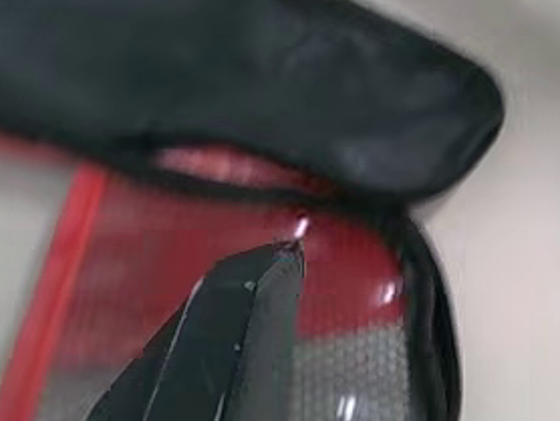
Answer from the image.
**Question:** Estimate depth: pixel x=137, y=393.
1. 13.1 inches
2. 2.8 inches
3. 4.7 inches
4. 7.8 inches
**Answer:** 2. 2.8 inches

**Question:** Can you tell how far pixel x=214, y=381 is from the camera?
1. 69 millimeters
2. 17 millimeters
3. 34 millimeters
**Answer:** 1. 69 millimeters

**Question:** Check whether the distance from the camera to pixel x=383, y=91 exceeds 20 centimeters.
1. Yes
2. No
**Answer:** 1. Yes

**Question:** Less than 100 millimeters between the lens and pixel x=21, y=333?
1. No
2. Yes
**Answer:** 1. No

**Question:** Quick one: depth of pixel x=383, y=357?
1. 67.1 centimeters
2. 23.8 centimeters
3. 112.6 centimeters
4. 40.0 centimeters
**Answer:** 2. 23.8 centimeters

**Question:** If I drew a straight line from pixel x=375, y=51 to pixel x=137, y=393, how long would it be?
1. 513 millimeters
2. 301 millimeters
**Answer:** 2. 301 millimeters

